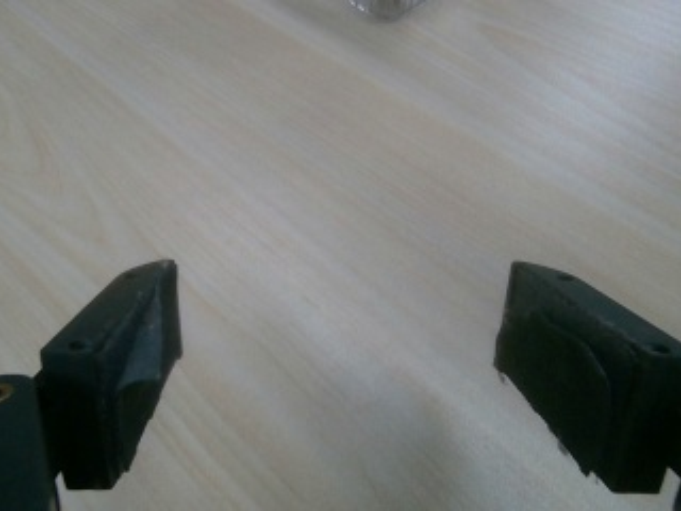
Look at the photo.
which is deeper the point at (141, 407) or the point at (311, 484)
the point at (311, 484)
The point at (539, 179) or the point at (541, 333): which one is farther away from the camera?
the point at (539, 179)
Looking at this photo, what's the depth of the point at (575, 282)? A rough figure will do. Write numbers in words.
three inches
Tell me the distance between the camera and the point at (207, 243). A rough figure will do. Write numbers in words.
six inches
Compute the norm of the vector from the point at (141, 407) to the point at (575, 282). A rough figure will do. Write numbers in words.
three inches
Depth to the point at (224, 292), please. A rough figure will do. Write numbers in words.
six inches
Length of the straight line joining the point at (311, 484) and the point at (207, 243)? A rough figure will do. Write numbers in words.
three inches
